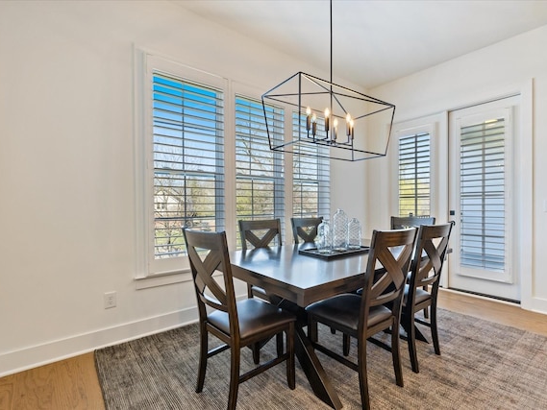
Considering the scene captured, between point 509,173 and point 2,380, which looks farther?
point 509,173

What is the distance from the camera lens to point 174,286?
2669 mm

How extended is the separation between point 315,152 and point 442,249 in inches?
84.9

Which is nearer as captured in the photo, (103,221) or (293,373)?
(293,373)

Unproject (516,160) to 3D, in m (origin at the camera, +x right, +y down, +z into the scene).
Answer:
(2.61, -0.47, 3.10)

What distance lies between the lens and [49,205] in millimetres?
2106

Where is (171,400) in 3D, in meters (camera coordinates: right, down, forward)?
(-0.56, 1.08, 1.64)

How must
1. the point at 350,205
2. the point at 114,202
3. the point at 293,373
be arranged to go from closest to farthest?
the point at 293,373 → the point at 114,202 → the point at 350,205

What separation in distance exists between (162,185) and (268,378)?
1.72 m

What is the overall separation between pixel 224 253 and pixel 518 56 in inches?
146

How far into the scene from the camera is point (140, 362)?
2.06 meters

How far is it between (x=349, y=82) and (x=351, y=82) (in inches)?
1.3

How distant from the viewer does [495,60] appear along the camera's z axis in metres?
3.21

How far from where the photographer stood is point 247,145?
3.11 meters

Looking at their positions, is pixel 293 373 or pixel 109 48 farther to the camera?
pixel 109 48

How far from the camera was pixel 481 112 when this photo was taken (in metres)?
3.36

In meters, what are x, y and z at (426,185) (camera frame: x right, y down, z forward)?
(2.03, -0.26, 3.86)

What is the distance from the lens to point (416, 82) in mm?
3942

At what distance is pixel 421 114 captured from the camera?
3877mm

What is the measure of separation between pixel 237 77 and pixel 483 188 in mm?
3024

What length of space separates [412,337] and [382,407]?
1.58ft

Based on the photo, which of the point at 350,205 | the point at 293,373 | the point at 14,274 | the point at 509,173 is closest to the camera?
the point at 293,373

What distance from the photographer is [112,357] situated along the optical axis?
7.00ft
